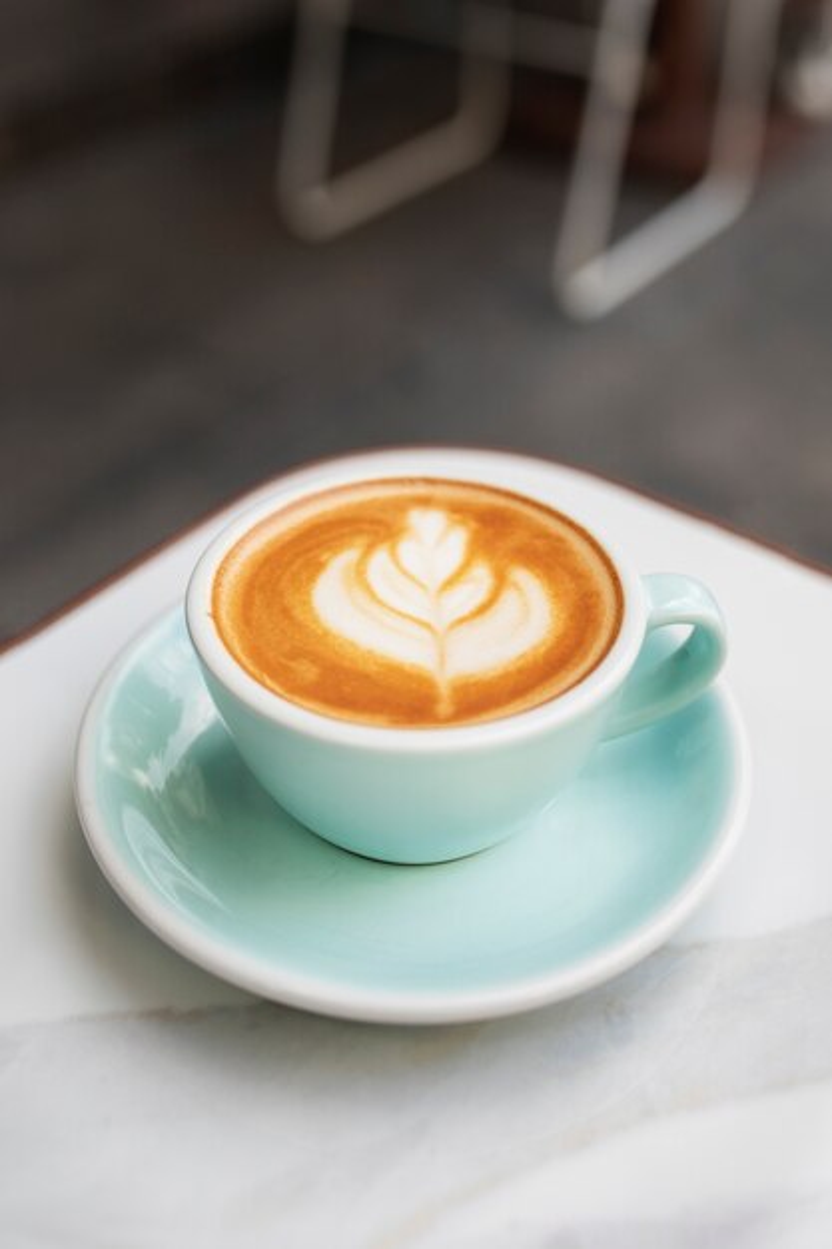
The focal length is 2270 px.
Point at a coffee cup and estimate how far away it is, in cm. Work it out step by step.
Pixel: (410, 687)
Edge pixels: (194, 647), (725, 647)
Apparent span = 725 − 194 = 531 px
Actual span ≈ 11.6 cm
Depth = focal length × actual span ÷ apparent span = 2270 × 11.6 ÷ 531 = 49.6 cm
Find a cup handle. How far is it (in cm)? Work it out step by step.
Pixel: (681, 661)
Edge pixels: (643, 727), (701, 583)
Apparent span = √((701 − 643)² + (727 − 583)²) = 155 px
Actual span ≈ 3.5 cm
Depth = focal length × actual span ÷ apparent span = 2270 × 3.5 ÷ 155 = 51.3 cm
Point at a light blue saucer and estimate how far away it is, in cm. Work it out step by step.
Pixel: (394, 910)
Edge pixels: (88, 832), (705, 886)
Apparent span = √((705 − 88)² + (886 − 832)²) = 619 px
Actual span ≈ 13.5 cm
Depth = focal length × actual span ÷ apparent span = 2270 × 13.5 ÷ 619 = 49.5 cm
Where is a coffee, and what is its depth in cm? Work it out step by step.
Pixel: (416, 601)
Edge pixels: (216, 601), (619, 605)
Apparent span = √((619 − 216)² + (605 − 601)²) = 403 px
Actual span ≈ 9.1 cm
Depth = focal length × actual span ÷ apparent span = 2270 × 9.1 ÷ 403 = 51.3 cm
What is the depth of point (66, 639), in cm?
58.9
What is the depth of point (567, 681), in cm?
48.4
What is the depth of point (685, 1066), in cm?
47.7
